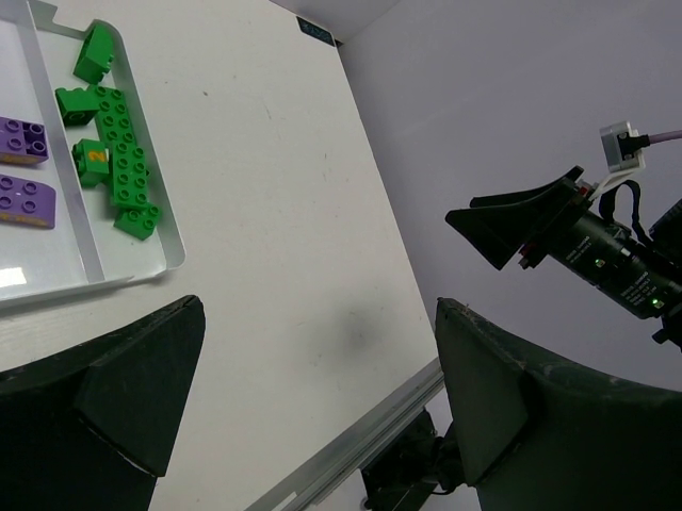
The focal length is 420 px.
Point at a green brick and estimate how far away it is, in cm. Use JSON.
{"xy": [88, 153], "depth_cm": 36.7}
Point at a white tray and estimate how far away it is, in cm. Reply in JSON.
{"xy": [79, 256], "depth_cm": 36.7}
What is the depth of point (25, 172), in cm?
35.2
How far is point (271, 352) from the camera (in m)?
0.505
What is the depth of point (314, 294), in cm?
59.4
